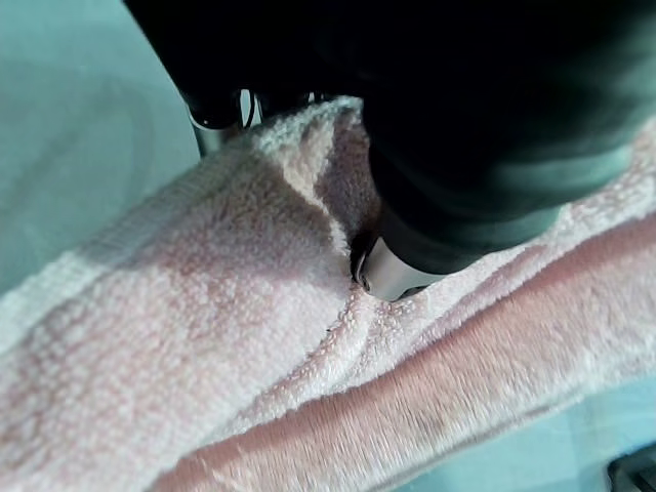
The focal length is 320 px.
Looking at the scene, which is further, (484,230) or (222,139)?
(222,139)

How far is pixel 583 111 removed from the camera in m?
0.045

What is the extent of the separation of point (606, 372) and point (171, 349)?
161mm

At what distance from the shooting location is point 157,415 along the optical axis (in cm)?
10.8

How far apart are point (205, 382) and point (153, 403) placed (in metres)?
0.018

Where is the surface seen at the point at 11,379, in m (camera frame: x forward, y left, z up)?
(0.089, 0.091, -0.032)

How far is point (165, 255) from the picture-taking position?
9.7 centimetres

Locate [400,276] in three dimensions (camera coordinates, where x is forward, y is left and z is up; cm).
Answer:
(8.7, -1.8, -0.3)

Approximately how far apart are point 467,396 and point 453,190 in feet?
0.291

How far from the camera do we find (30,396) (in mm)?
91

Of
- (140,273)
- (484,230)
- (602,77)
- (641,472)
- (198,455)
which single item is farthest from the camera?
(641,472)

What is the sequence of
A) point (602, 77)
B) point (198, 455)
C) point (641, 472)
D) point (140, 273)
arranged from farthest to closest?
point (641, 472), point (198, 455), point (140, 273), point (602, 77)

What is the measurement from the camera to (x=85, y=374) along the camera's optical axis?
0.320ft

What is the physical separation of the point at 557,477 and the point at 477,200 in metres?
0.358

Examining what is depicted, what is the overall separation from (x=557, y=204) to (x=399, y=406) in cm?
9.0

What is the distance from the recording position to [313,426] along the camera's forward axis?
0.401 ft

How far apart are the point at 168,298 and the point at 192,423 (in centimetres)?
4.5

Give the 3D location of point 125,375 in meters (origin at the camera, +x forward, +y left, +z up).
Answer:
(0.103, 0.067, -0.035)

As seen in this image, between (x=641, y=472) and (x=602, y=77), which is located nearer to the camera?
(x=602, y=77)

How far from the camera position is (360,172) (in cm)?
10.8

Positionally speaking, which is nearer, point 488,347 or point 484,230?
point 484,230

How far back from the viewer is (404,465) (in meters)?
0.123

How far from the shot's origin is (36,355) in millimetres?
90
